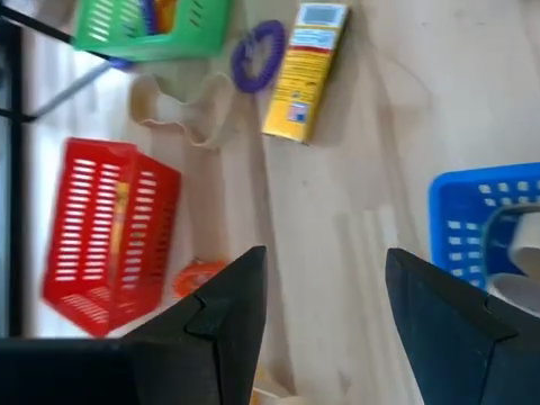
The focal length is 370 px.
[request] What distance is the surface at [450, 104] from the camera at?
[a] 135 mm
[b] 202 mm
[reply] [b] 202 mm
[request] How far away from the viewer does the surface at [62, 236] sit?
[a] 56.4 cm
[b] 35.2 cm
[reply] [b] 35.2 cm
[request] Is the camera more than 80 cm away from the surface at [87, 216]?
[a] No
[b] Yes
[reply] [a] No
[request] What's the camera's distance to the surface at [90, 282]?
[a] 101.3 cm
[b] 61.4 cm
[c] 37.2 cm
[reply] [c] 37.2 cm
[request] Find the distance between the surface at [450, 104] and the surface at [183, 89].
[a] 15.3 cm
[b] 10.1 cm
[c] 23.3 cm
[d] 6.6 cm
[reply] [c] 23.3 cm
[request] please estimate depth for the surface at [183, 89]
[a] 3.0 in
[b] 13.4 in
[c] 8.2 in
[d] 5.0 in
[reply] [b] 13.4 in
